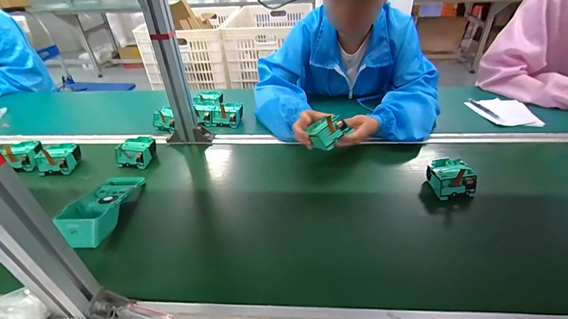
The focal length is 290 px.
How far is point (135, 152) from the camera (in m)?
0.68
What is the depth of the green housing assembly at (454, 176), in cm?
57.9
